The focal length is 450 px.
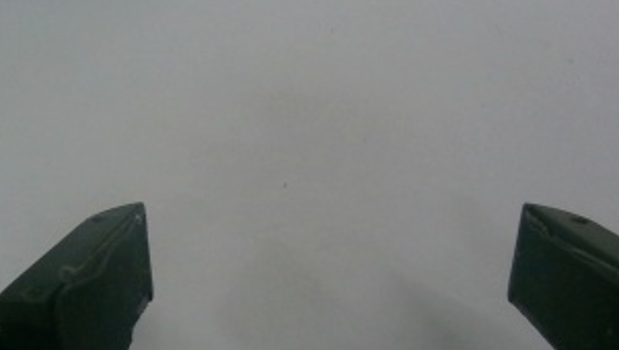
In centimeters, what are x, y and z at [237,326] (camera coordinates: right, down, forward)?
(-2.0, 4.2, 12.2)

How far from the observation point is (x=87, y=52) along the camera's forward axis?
17.8cm

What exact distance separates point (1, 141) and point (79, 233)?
0.336 feet

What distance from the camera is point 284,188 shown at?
0.481ft

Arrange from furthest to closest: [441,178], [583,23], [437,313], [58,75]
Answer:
[583,23]
[58,75]
[441,178]
[437,313]

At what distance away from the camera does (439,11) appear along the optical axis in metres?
0.195

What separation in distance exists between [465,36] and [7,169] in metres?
0.179

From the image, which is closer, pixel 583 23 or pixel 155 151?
pixel 155 151

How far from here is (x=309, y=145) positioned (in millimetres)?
156

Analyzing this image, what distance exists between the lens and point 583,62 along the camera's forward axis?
181 millimetres

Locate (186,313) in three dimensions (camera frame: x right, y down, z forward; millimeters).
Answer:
(-35, 39, 123)

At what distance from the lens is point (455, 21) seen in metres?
0.192

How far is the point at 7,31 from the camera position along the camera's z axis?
18.4 cm

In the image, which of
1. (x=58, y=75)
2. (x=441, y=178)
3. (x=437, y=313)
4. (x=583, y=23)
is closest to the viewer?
(x=437, y=313)

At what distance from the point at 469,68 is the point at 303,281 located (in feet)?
0.351

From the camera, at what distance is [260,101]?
0.166 meters

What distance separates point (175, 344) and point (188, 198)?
0.046m

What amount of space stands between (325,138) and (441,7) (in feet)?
0.285

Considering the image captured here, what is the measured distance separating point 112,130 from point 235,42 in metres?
0.061

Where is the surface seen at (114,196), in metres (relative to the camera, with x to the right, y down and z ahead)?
(-0.064, 0.007, 0.142)

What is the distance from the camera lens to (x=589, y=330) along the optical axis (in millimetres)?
74

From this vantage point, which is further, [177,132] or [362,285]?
[177,132]

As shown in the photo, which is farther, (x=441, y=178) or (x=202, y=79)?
(x=202, y=79)
